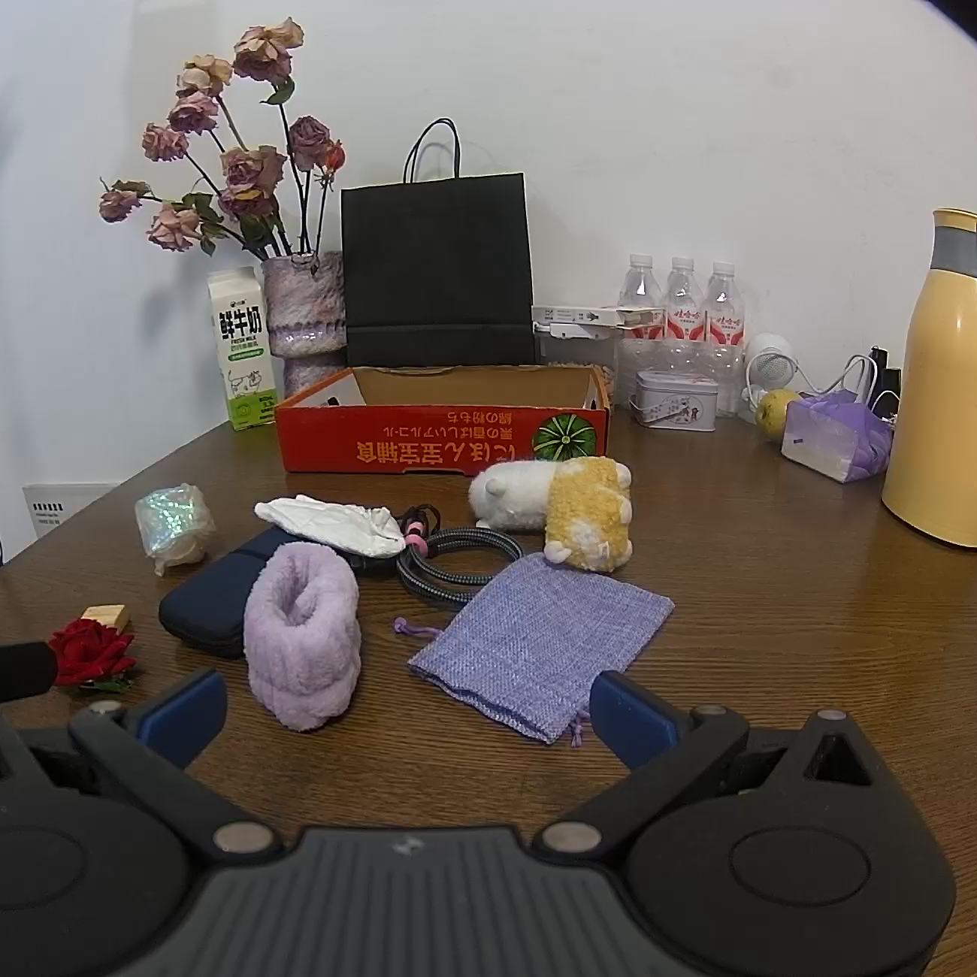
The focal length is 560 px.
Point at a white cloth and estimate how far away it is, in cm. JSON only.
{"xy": [334, 521], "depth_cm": 37.0}
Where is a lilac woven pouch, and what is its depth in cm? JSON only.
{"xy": [539, 648], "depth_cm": 27.8}
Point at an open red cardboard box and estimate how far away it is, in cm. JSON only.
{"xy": [437, 438], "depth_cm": 51.0}
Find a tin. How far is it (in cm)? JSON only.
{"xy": [677, 403], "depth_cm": 62.6}
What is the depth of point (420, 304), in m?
0.68
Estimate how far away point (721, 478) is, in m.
0.49
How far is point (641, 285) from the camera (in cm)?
66.9
